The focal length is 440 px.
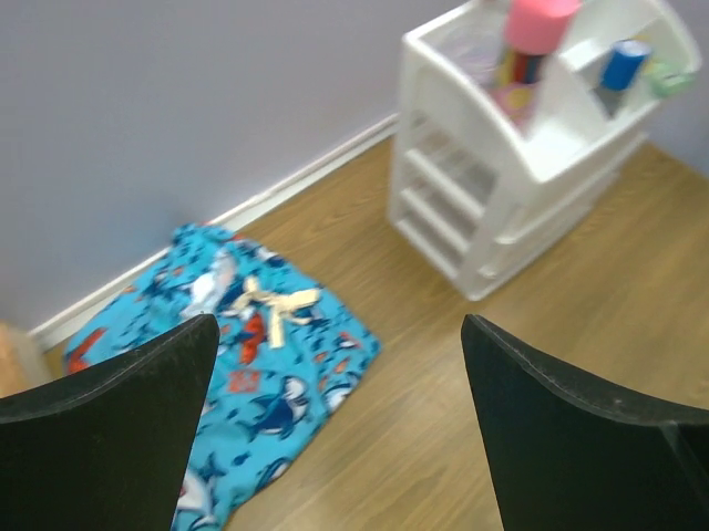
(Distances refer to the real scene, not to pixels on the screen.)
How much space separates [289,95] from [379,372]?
0.35 meters

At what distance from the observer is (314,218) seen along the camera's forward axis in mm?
600

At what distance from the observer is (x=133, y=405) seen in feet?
0.31

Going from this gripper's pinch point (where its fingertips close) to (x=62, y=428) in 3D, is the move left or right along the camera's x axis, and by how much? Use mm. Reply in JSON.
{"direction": "left", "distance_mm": 43}

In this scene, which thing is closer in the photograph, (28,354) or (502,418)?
(502,418)

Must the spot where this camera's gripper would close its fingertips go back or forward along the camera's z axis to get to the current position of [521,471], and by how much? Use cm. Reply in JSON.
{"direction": "back", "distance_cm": 5.1}

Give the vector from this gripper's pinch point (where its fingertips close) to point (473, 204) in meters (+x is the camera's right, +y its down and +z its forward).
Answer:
(0.120, -0.084, 0.275)

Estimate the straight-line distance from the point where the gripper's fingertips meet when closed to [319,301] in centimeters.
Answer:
36.3

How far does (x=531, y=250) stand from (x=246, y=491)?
0.42 meters

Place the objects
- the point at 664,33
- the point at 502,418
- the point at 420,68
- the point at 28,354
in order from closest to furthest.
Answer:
the point at 502,418 → the point at 420,68 → the point at 664,33 → the point at 28,354

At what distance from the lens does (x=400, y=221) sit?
57.5 centimetres

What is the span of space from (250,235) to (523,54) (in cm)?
39.9

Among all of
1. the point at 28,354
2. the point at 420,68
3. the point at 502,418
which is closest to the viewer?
the point at 502,418

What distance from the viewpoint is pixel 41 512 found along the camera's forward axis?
7.0cm

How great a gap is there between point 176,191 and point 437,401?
0.40 m

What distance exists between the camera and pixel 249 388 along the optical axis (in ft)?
1.47

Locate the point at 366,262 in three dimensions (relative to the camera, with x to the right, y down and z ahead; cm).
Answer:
(1.1, -1.1, 56.6)

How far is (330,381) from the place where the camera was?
0.47 meters

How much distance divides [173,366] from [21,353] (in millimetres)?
487

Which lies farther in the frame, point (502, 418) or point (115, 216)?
point (115, 216)

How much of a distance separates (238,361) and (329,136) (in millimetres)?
353

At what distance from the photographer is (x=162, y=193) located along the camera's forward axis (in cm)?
51.5

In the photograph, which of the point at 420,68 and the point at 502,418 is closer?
the point at 502,418

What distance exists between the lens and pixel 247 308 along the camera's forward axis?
1.605 feet

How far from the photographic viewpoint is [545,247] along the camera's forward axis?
1.831ft

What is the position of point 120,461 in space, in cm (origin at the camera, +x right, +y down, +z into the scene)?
(-4.9, 4.0, 8.9)

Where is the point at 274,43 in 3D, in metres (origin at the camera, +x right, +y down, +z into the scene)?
(-0.091, -0.249, 0.472)
